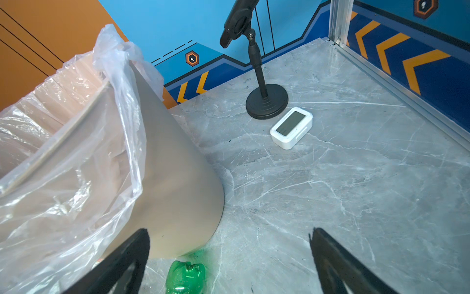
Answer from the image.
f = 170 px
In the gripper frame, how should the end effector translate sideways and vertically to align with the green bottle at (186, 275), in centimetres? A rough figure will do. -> Left: 7 centimetres, down: 21 centimetres
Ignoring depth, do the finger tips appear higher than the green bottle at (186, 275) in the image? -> Yes
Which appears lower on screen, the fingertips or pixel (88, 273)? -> Pixel (88, 273)
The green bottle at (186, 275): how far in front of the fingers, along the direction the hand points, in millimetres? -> 84 millimetres
